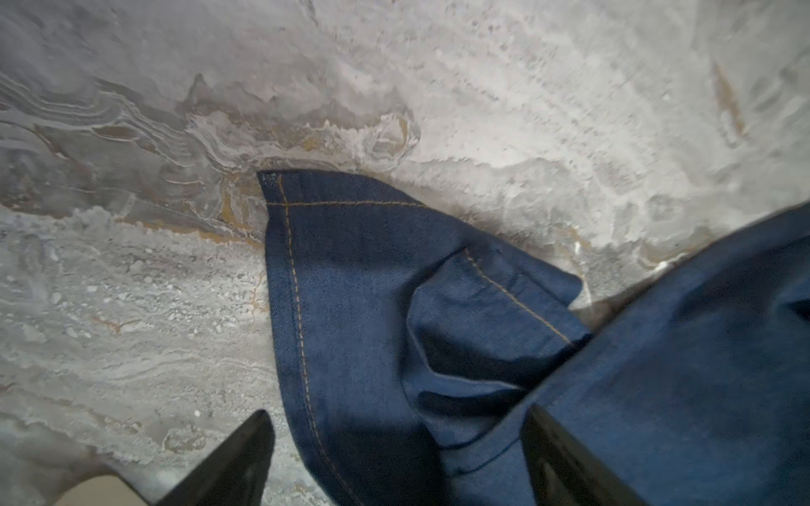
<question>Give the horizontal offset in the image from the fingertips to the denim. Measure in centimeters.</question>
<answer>For the denim: 1.6 cm right.</answer>
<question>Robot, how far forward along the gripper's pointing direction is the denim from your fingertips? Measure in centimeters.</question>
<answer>Approximately 5.5 cm.</answer>
